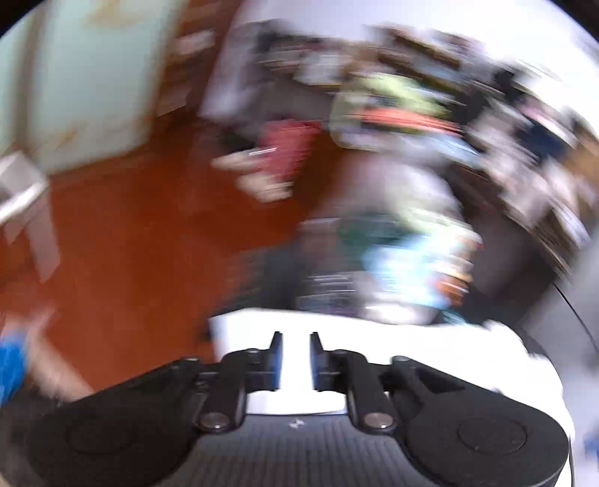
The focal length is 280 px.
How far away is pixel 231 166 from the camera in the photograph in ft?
5.225

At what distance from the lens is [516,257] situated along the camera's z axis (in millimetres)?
1406

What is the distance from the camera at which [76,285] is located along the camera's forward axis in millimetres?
695

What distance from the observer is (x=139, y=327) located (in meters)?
0.728

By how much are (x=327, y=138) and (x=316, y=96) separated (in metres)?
0.552

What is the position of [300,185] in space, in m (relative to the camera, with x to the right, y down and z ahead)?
(0.021, -0.509, 1.571)

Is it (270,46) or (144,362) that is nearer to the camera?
(144,362)

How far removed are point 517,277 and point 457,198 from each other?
633 millimetres

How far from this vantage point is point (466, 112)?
931 mm

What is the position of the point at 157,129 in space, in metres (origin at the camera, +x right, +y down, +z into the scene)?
(-0.924, -0.948, 1.488)

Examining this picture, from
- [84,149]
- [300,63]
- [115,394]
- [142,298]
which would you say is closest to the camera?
[115,394]

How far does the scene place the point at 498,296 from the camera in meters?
1.426

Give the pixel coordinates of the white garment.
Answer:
(374, 356)

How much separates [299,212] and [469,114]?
1065 mm

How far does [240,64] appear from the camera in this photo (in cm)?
170.7

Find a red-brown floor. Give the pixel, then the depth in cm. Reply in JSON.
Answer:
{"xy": [131, 232], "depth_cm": 94.4}

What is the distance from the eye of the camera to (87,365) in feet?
1.864

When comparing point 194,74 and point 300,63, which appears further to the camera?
point 194,74

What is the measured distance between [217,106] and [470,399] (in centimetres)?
251.3
